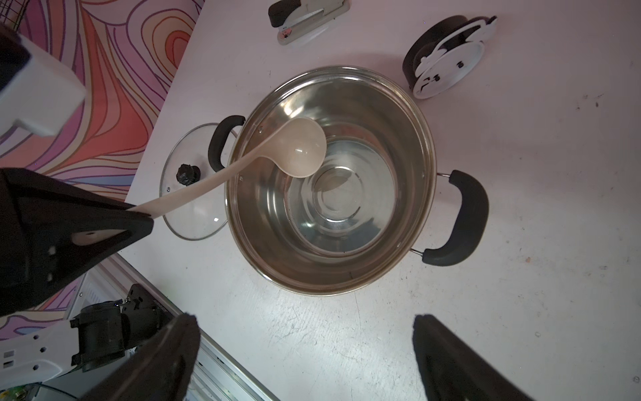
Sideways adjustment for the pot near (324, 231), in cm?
Best guess: 2.2cm to the right.
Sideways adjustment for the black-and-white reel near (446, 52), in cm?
Best guess: 15.7cm to the right.
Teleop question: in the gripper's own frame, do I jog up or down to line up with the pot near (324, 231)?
The gripper should go down.
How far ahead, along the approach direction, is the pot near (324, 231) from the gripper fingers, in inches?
About 10.0in.
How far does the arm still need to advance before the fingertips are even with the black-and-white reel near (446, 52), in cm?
That'd be 24.5cm.
